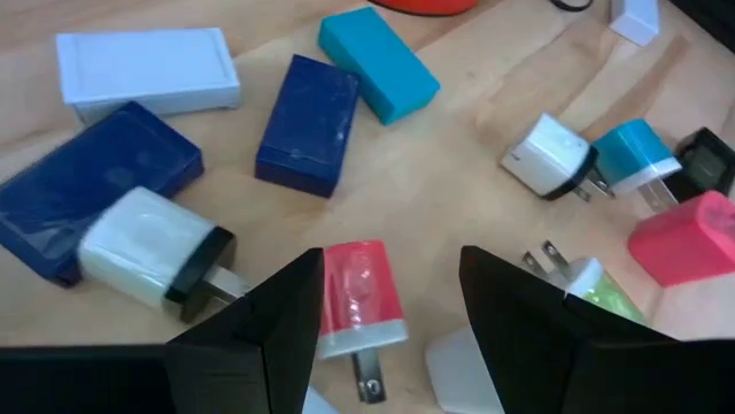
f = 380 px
### If the gripper sweeps from the far right of the camera view to the far left, does it pass the red plug-in charger cube at column 682, row 240 before or after passing its current position?
before

### Which direction word would guide someone correctly about where the white block at column 162, row 68 is relative to the teal block at column 363, row 46, right or left?
left

### If I drag the red plug-in charger cube at column 682, row 240 straight away from the teal block at column 363, row 46, which way does it move in the image, left or right?
right

### Is nudging the white block at column 162, row 68 to the right in the camera frame the way to close the gap between it and the gripper?
yes

### If the photo were a map with north at the top, would the white block at column 162, row 68 be north of the red plug-in charger cube at column 682, row 240?
yes

